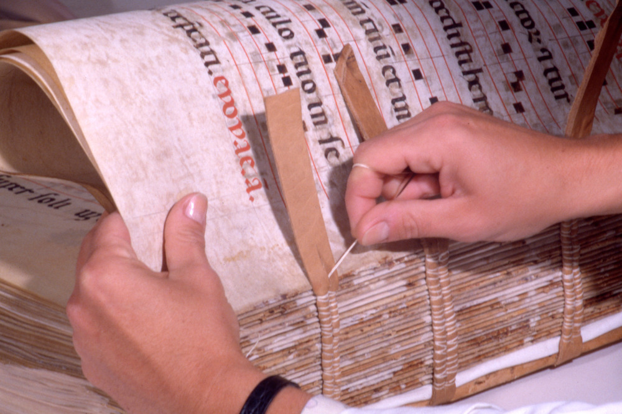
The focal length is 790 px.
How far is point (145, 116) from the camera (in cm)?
44.3
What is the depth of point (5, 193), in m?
0.585
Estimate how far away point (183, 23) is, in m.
0.481
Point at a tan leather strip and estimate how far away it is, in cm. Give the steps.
Pixel: (431, 246)
Opposite edges: (347, 45), (454, 393)
Span in pixels = sqrt((454 - 347)**2 + (393 - 45)**2) = 364 px
Physical span ~ 23.0 cm
Depth = focal length * physical span / span in pixels = 790 * 23.0 / 364 = 49.9 cm
